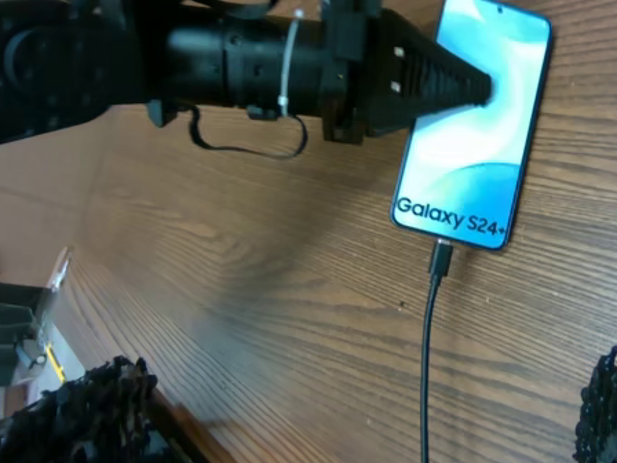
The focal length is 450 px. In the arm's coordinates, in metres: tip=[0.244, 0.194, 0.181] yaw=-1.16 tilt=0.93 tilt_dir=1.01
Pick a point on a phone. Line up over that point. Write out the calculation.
Phone: at (460, 181)
Where the gripper would land: (588, 370)
Gap right in the picture ≈ -0.055 m
Gap up in the picture ≈ 0.114 m
Picture right, in the arm's axes = (cos(yaw), sin(yaw)) = (cos(-1.16), sin(-1.16)) = (0.399, -0.917)
Picture up, in the arm's axes = (-sin(yaw), cos(yaw)) = (0.917, 0.399)
Move = gap right · picture right + gap up · picture up = -0.055 · (0.399, -0.917) + 0.114 · (0.917, 0.399) = (0.083, 0.096) m
New position = tip + move = (0.244, 0.194) + (0.083, 0.096) = (0.327, 0.290) m
Length of the move = √(0.083² + 0.096²) = 0.127 m
Already lined up (within 0.02 m)? 0.127 ≥ 0.02, so no
